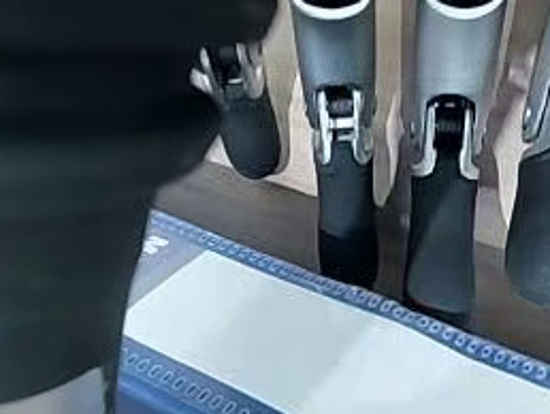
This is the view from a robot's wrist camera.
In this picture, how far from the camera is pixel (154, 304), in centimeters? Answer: Pixel (154, 304) sits about 16.3 cm away.
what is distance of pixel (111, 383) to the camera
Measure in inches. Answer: I'd estimate 2.8 in.
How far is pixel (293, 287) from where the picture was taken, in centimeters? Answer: 16.8 cm.
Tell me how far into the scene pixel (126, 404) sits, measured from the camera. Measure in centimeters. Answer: Close to 14.4 cm.
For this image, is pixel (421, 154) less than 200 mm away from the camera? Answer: yes
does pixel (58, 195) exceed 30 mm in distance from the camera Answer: yes
